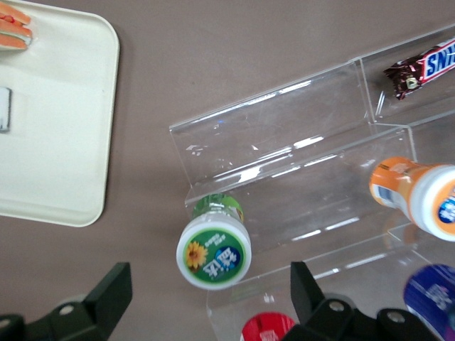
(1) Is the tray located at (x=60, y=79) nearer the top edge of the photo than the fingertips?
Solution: Yes.
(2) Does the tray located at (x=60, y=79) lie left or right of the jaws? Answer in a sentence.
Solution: The tray located at (x=60, y=79) lies to the gripper's left.
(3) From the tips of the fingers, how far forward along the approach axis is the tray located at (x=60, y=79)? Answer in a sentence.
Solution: Looking down the gripper's axis, the fingertips are behind the tray located at (x=60, y=79) by 206 mm.
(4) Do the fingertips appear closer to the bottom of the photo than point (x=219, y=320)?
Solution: No.
